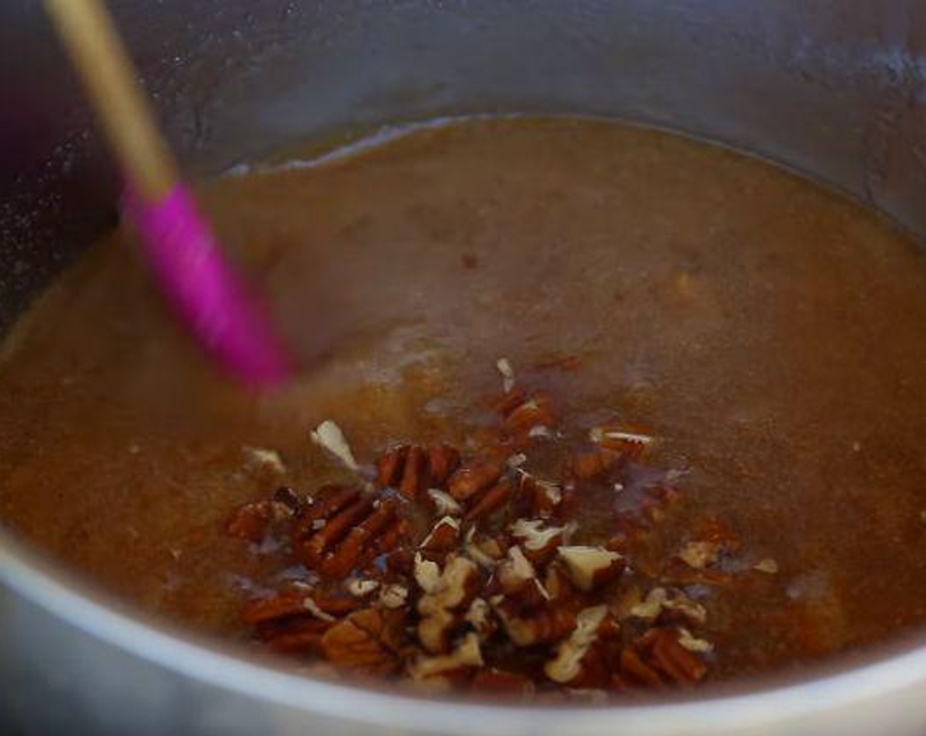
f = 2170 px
So how far is the chopped pecan at 346,531 from the pecan piece at 296,606, in inches? Reply in plain English.
Answer: About 1.0 in, straight-line.
Would you say the chopped pecan at 346,531 sits under 10 in away from the camera?
Answer: No.
I'd like the distance from the camera to the pink spatula head at 208,289. Report lengths in inches. Reply in plain English.
Answer: 20.8 in.
